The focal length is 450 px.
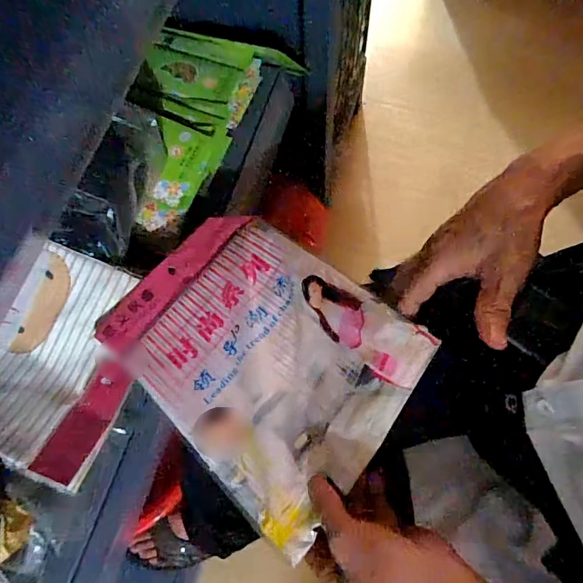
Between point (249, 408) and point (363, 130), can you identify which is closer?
point (249, 408)

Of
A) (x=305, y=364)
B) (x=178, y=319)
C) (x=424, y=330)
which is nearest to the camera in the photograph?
(x=424, y=330)

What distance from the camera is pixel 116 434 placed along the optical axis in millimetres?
528

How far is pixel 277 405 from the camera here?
0.422 meters

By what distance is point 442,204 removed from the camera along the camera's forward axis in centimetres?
124.3

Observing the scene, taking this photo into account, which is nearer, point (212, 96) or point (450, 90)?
point (212, 96)

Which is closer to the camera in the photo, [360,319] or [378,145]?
[360,319]

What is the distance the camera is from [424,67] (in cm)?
118.3

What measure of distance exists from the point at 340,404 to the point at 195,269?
0.245 m

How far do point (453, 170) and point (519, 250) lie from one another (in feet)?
3.376

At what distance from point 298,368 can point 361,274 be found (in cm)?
87.7

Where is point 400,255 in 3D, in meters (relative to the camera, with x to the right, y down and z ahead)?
(0.313, -0.104, 1.294)

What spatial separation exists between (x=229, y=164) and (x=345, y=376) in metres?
0.490

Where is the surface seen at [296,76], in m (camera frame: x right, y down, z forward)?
(0.008, -0.358, 0.751)

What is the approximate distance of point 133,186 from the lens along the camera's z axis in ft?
1.679

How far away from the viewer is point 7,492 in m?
0.447

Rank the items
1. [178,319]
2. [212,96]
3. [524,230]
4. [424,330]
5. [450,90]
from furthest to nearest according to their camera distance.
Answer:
1. [450,90]
2. [212,96]
3. [178,319]
4. [424,330]
5. [524,230]

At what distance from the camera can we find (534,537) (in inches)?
12.93

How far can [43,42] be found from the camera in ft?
1.485

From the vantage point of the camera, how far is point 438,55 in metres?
1.166

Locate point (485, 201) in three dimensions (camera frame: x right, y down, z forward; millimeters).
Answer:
(142, -66, 331)

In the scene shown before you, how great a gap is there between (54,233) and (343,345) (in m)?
0.321

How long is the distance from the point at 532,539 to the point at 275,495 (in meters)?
0.198
